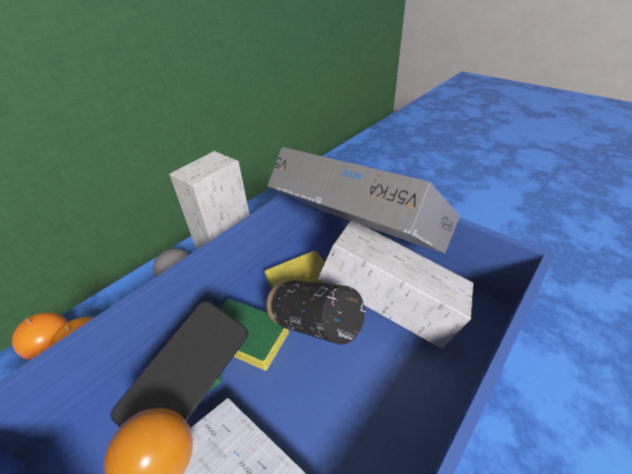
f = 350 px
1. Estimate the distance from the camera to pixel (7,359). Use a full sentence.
As far as I can tell, pixel (7,359) is 0.521 m from the camera.
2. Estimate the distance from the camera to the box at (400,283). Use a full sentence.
As far as I can tell, the box at (400,283) is 0.466 m from the camera.
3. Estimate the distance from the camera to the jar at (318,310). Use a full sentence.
As far as I can tell, the jar at (318,310) is 0.397 m from the camera.
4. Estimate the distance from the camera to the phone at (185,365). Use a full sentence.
As far as I can tell, the phone at (185,365) is 0.399 m from the camera.
